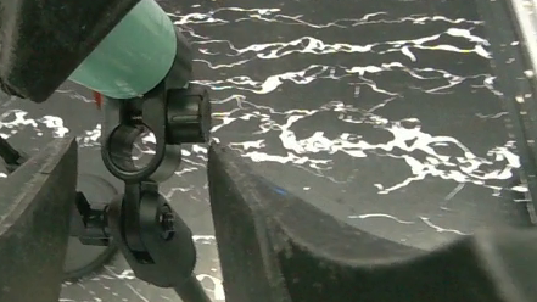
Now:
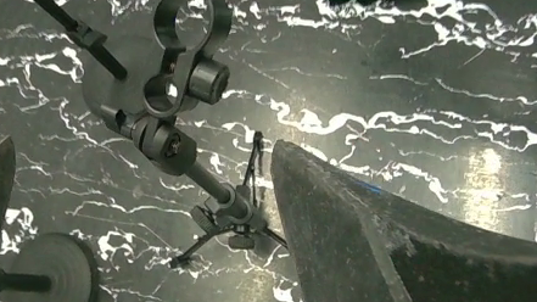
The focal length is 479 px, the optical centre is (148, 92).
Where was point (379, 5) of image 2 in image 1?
[346, 139]
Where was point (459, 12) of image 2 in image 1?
[429, 145]
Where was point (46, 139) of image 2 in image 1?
out of view
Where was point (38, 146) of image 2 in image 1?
out of view
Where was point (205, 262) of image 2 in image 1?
out of view
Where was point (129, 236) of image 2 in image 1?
out of view
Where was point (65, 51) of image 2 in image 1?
hidden
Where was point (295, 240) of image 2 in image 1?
on the gripper
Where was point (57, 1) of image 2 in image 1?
out of view
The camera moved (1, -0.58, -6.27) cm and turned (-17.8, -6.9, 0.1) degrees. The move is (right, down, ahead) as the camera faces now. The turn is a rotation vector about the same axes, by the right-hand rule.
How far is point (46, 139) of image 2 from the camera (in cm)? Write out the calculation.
In image 1: out of view, so can't triangulate
Estimated depth ≈ 60.3 cm
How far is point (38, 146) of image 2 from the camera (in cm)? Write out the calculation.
In image 1: out of view, so can't triangulate
Estimated depth ≈ 60.3 cm
